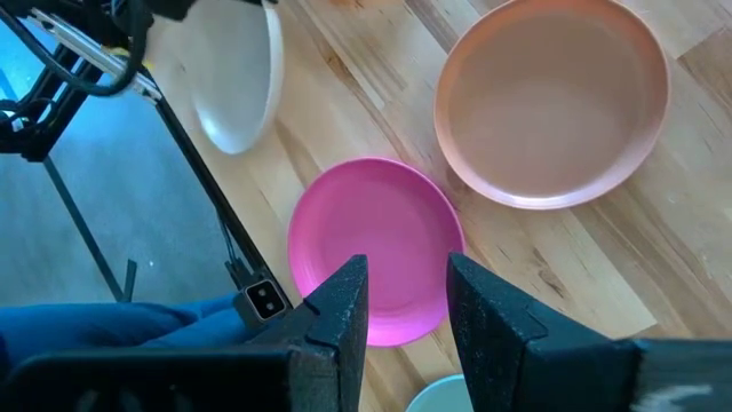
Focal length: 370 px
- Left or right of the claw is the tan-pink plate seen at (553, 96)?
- Right, judging by the image.
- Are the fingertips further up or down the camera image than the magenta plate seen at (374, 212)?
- In the camera image, the fingertips appear further down.
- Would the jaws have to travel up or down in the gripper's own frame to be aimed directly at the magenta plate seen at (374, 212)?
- In gripper coordinates, pointing straight at the magenta plate seen at (374, 212) requires the gripper to move down.
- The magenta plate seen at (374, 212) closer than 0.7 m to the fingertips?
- Yes
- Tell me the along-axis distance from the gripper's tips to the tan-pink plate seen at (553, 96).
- Still 25.0 cm.
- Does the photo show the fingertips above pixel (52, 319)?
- Yes.
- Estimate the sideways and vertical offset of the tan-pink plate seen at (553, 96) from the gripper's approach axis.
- It's 15.1 cm to the right and 3.2 cm up in the gripper's frame.
